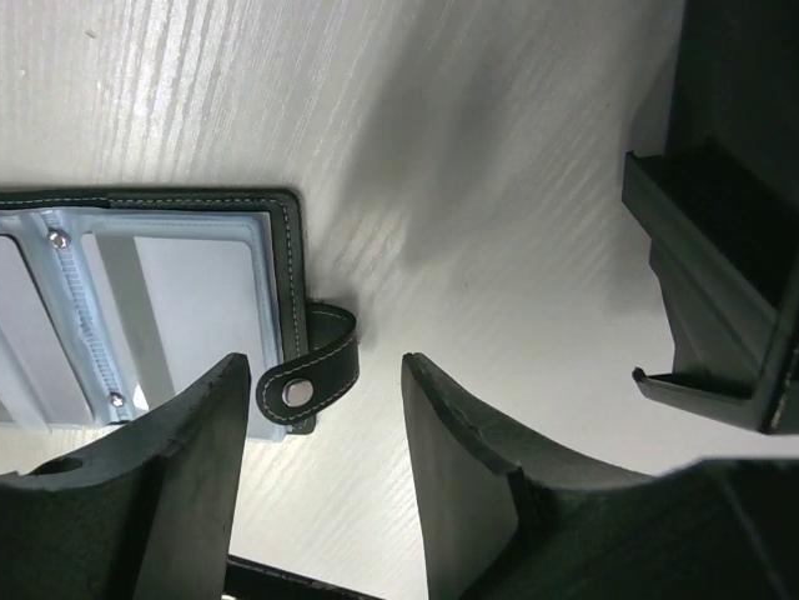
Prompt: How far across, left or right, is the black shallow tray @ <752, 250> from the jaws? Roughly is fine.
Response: 0.08 m right

